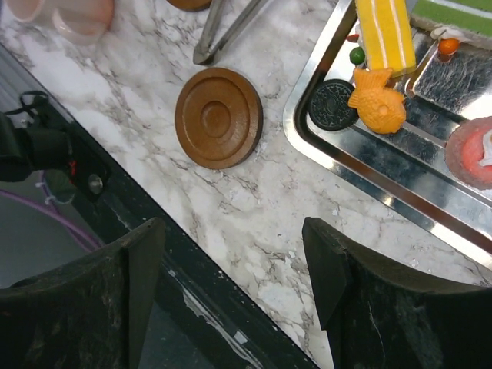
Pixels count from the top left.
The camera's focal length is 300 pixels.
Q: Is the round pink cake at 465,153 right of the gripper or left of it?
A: right
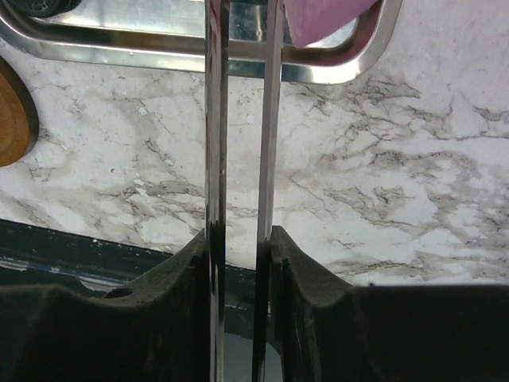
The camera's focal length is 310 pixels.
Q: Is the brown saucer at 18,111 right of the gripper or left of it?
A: left
